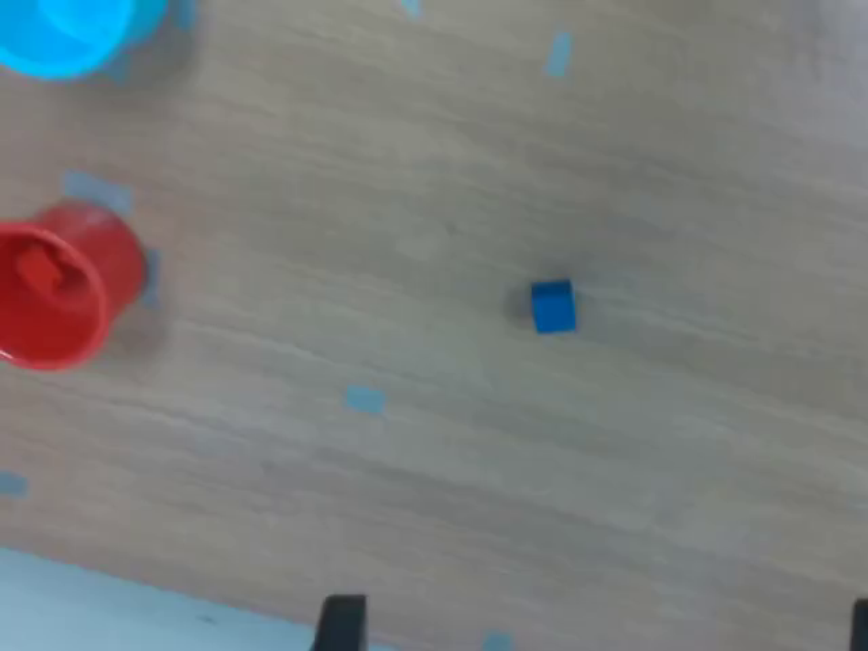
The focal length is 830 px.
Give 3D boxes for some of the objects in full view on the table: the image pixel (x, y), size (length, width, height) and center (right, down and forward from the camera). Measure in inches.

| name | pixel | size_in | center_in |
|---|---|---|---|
| blue cube | [554, 303] | [1.0, 1.0, 1.1] | [2.9, -0.6, 20.4] |

